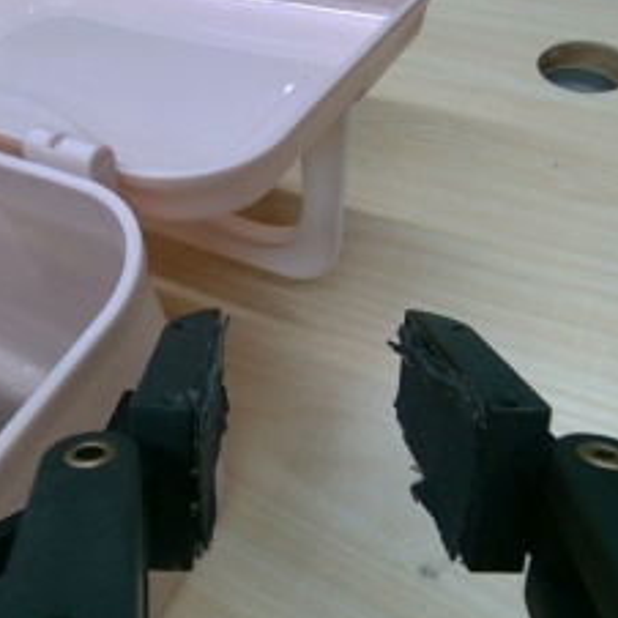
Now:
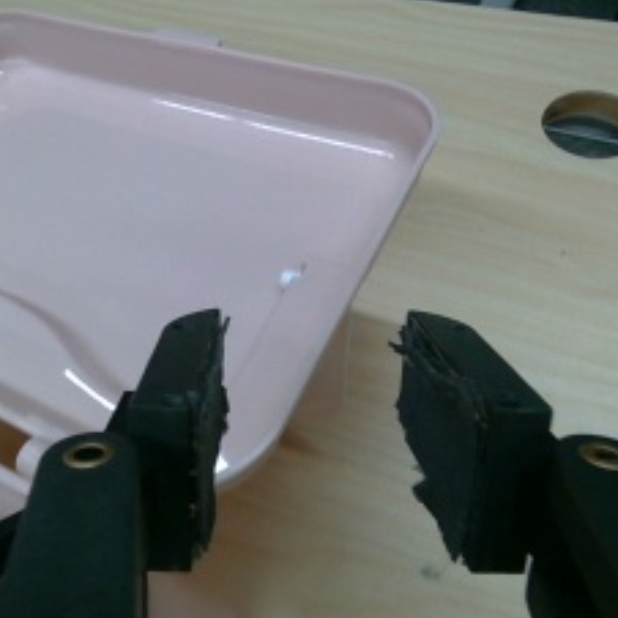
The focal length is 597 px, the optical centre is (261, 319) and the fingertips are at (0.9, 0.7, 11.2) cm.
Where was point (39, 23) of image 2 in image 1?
out of view
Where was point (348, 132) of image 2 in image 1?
[345, 2]
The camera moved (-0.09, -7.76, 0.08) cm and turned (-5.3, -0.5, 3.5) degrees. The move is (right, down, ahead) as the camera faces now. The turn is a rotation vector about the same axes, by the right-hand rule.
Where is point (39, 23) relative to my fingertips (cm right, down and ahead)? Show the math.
Same point in image 1: out of view, so can't triangulate
Depth by eye: about 25.4 cm
Right of the camera = (x - centre x) * depth / focal length = (39 - 261) * 25.4 / 597 = -9.4 cm
Down from the camera = (y - centre y) * depth / focal length = (23 - 319) * 25.4 / 597 = -12.6 cm
From the fingertips = (right, down, depth) - fingertips = (-9.4, -12.6, 25.4) - (0.9, 0.7, 11.2) = (-10.3, -13.3, 14.2) cm
Between the fingers? no
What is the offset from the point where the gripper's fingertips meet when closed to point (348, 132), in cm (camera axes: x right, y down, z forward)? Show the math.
Same point in image 1: (345, 2)
Lens distortion: small
With the camera's turn undone = (345, 2) rotated by (5.3, 0.5, -3.5) degrees = (333, -78)
Disparity in y = -78 - 132 = -210 px
Pixels from centre = -78 - 319 = -397 px
Depth = (focal length * move down - pixels from centre * move ahead) / disparity = (597 * (-7.76) - (-397) * 0.08) / (-210) = (-4632.72 - (-31.76)) / (-210) = -4600.96 / (-210) = 21.9 cm
Right of the camera = (x - centre x) * depth / focal length = (348 - 261) * 21.9 / 597 = 3.2 cm
Down from the camera = (y - centre y) * depth / focal length = (132 - 319) * 21.9 / 597 = -6.9 cm
From the fingertips = (right, down, depth) - fingertips = (3.2, -6.9, 21.9) - (0.9, 0.7, 11.2) = (2.3, -7.6, 10.7) cm
Between the fingers? no
